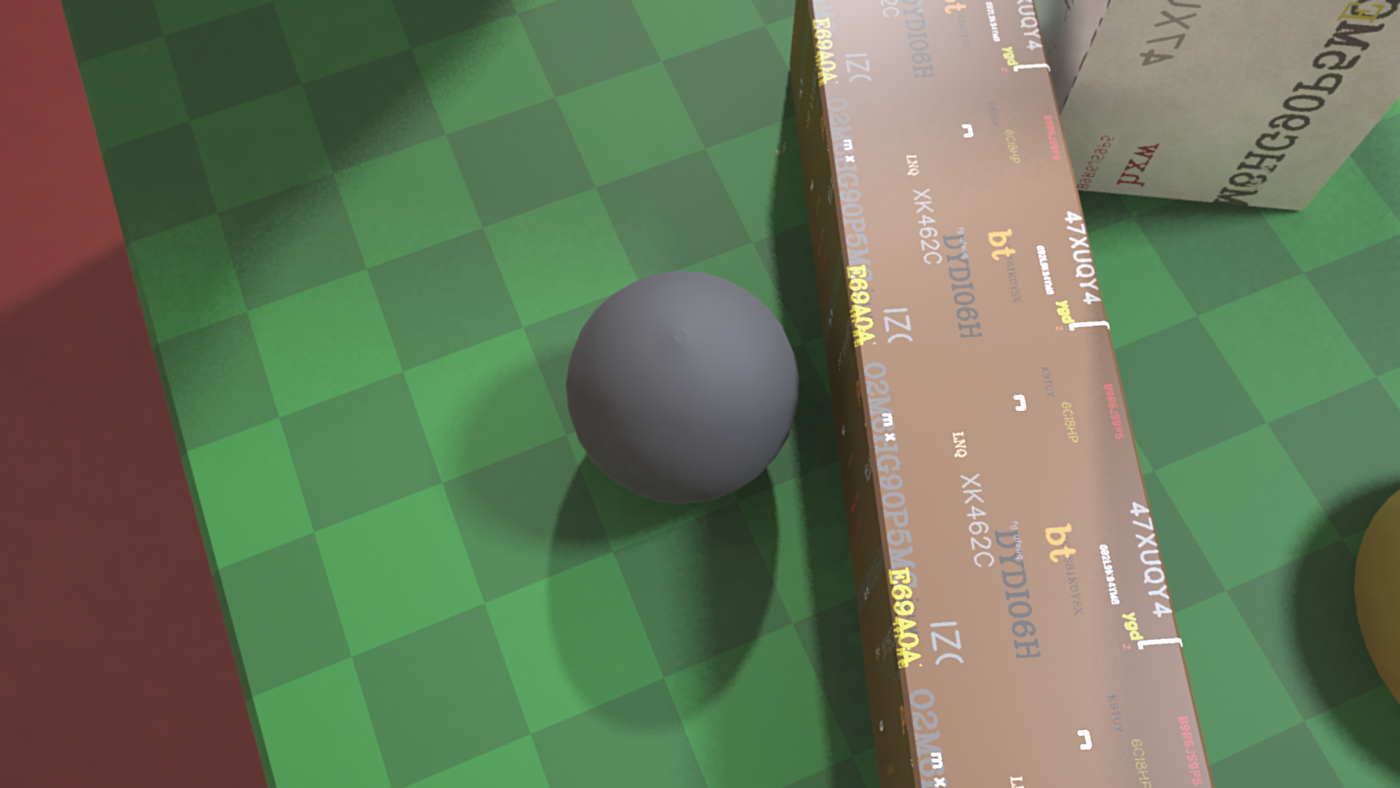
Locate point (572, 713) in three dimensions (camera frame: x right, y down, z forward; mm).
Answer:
(-23, 58, 221)

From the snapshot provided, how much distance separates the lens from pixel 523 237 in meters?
0.26

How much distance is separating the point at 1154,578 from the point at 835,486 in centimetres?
6.6

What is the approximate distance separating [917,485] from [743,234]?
3.32 inches

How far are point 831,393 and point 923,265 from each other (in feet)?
0.13

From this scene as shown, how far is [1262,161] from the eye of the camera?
247mm

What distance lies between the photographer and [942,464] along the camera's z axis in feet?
0.65

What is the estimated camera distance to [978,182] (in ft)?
0.72

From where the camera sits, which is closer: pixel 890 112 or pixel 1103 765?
pixel 1103 765

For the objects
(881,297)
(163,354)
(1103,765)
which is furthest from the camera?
(163,354)

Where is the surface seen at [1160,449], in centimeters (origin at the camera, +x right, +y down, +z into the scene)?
(9.2, 1.1, 24.0)

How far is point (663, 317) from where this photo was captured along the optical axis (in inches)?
8.08

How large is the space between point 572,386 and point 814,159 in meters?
0.07

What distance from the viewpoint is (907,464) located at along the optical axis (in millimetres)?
199

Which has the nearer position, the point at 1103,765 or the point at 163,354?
the point at 1103,765

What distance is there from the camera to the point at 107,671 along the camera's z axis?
3.054ft

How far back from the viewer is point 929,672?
185 mm

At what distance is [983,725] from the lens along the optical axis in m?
0.18

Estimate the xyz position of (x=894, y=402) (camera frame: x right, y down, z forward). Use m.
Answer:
(0.033, 0.001, 0.203)

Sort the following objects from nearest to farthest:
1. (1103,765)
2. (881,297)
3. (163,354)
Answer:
(1103,765)
(881,297)
(163,354)

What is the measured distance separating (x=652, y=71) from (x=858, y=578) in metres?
0.13

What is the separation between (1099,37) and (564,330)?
118mm
